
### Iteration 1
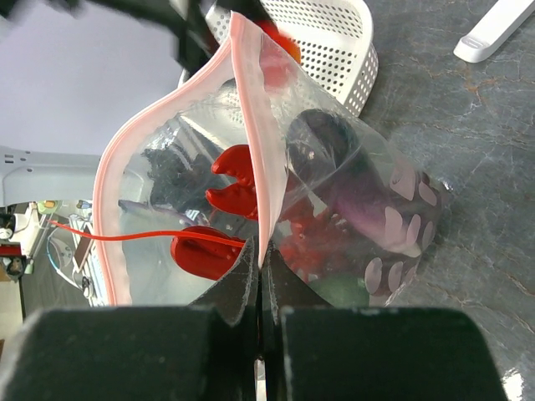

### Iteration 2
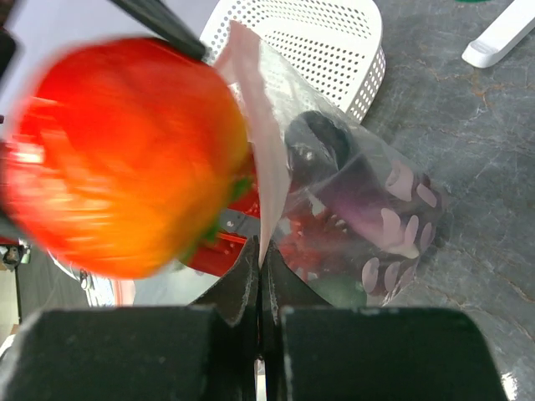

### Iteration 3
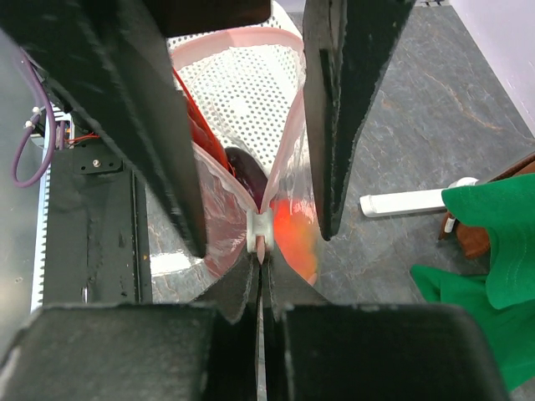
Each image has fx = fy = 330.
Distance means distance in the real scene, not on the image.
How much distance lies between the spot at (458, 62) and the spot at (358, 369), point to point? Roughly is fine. The Euclidean distance from the spot at (458, 62) to the spot at (358, 369) measures 81 centimetres.
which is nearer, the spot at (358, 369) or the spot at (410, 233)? Of the spot at (410, 233) and the spot at (358, 369), the one nearer the lens is the spot at (358, 369).
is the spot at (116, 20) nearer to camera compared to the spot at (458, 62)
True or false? True
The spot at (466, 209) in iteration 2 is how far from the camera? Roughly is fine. Looking through the camera, the spot at (466, 209) in iteration 2 is about 35 centimetres away.
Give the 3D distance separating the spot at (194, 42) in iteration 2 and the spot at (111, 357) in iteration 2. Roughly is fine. The spot at (194, 42) in iteration 2 and the spot at (111, 357) in iteration 2 sit about 9 centimetres from each other.
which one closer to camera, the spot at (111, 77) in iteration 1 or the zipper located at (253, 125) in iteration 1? Comparing how far the spot at (111, 77) in iteration 1 and the zipper located at (253, 125) in iteration 1 are from the camera, the nearer is the zipper located at (253, 125) in iteration 1.
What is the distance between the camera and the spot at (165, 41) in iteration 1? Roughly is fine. The spot at (165, 41) in iteration 1 appears at a camera distance of 70 centimetres.
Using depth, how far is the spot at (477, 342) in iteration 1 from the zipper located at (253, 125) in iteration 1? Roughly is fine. The direct distance between the spot at (477, 342) in iteration 1 and the zipper located at (253, 125) in iteration 1 works out to 11 centimetres.
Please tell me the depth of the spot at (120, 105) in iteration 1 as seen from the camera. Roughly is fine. The spot at (120, 105) in iteration 1 lies at roughly 73 centimetres from the camera.
